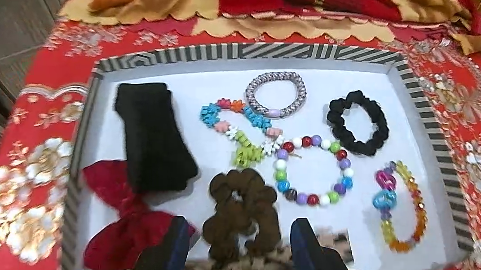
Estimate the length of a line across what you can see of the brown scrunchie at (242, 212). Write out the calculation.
Real size ≈ 5.0 cm
Edge pixels: (206, 221), (277, 213)
Apparent size = √((277 − 206)² + (221 − 213)²) = 71 px
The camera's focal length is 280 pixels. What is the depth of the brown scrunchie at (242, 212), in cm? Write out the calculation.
Distance from the camera = focal length × real size / apparent size = 280 × 5.0 / 71 = 19.7 cm
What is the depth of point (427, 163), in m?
0.231
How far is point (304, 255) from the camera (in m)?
0.094
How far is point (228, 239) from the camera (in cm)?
18.7
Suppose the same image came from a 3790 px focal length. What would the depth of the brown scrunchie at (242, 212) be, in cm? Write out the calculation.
Distance from the camera = focal length × real size / apparent size = 3790 × 5.0 / 71 = 266.9 cm
